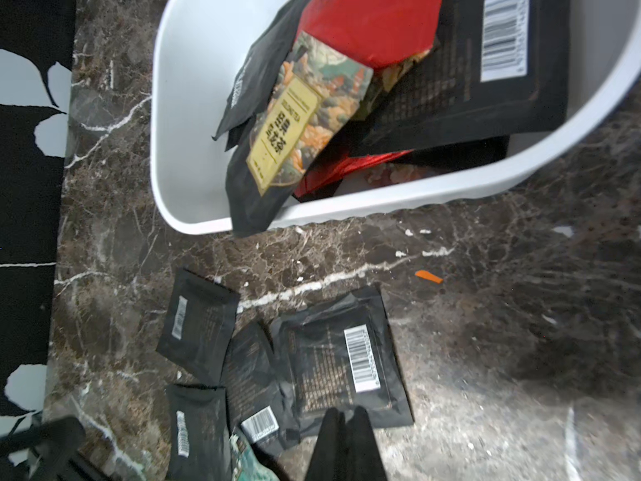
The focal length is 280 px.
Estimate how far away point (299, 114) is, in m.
0.13
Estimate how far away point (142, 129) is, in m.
0.32
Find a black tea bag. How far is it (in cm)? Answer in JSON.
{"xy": [202, 308], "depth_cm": 24.7}
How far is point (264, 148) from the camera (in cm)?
14.4
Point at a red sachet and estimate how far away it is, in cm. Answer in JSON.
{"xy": [377, 32], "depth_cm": 12.0}
